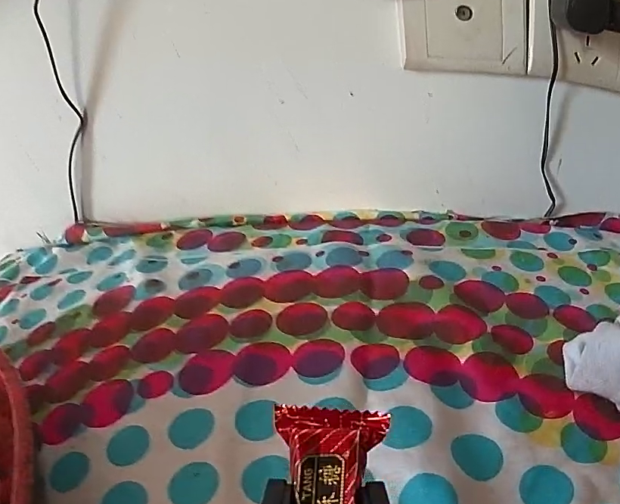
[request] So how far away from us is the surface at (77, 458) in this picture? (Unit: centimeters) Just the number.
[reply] 20
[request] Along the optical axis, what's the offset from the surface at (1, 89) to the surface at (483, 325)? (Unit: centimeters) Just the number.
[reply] -10
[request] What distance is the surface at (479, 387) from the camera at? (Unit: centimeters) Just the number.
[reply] 21
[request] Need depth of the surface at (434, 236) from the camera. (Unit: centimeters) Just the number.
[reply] 33
